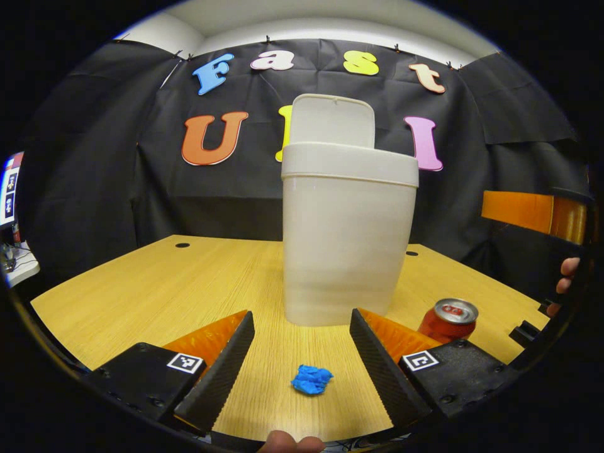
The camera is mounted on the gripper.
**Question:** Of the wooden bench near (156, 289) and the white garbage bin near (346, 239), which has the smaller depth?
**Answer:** white garbage bin

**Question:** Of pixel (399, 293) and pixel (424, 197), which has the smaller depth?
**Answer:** pixel (399, 293)

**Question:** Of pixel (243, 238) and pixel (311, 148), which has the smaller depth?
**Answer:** pixel (311, 148)

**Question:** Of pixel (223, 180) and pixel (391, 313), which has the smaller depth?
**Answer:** pixel (391, 313)

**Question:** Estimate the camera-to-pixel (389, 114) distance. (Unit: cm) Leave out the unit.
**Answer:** 70.8

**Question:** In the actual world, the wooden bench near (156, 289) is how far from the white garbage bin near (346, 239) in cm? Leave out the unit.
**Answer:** 38.2

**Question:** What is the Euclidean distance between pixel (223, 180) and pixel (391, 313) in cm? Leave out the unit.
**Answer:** 76.1

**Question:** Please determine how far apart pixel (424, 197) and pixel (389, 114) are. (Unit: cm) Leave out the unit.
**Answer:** 45.5

